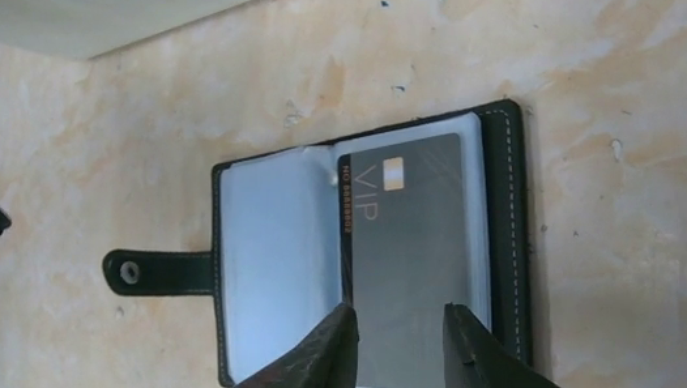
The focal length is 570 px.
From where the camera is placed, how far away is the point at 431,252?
18.5 centimetres

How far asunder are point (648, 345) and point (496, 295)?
0.05 metres

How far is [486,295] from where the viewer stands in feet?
0.56

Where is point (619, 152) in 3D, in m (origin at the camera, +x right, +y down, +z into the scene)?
(0.079, -0.012, 0.155)

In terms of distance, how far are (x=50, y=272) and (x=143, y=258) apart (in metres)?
0.18

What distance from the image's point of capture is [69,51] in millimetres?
358

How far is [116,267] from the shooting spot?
0.26 m

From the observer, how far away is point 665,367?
14.2 cm

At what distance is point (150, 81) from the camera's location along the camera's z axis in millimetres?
328

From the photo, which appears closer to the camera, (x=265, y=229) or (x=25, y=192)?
(x=265, y=229)

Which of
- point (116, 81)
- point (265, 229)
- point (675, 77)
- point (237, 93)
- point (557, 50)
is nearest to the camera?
point (675, 77)

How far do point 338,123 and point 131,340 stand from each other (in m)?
0.19

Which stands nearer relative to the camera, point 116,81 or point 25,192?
point 116,81

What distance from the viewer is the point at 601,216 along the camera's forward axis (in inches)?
6.18

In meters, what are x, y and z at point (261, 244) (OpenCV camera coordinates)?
(-0.033, 0.022, 0.242)

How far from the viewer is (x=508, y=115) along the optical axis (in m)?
0.17

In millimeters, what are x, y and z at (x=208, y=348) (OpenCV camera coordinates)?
(-65, 76, 281)

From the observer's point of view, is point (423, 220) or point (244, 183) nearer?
point (423, 220)

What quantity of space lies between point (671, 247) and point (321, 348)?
0.10 m

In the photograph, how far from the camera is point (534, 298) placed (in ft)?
0.55

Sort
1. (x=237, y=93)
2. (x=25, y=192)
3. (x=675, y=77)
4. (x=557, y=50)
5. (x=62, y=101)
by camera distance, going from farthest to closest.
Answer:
(x=25, y=192) > (x=62, y=101) > (x=237, y=93) > (x=557, y=50) > (x=675, y=77)

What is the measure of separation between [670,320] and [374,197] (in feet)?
0.34

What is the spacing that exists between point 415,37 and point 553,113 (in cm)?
6.2
